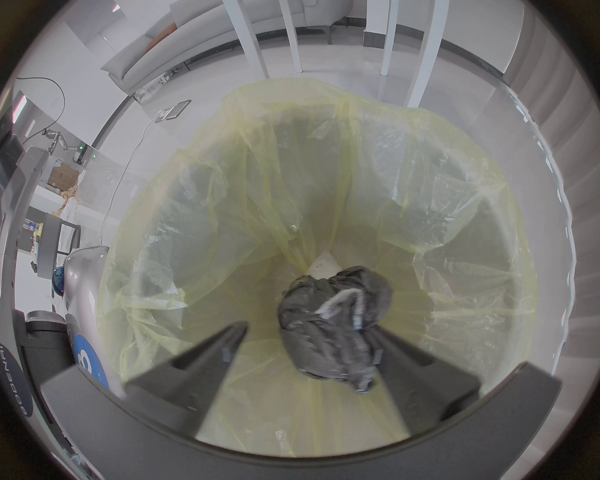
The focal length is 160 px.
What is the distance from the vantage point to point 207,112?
1.649 feet

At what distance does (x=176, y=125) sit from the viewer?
20.88 inches

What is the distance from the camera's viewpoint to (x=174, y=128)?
0.525 meters

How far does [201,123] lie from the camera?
1.596 ft

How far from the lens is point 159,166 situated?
1.535ft

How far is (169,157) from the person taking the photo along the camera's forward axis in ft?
1.538

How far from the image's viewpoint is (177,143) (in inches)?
18.92
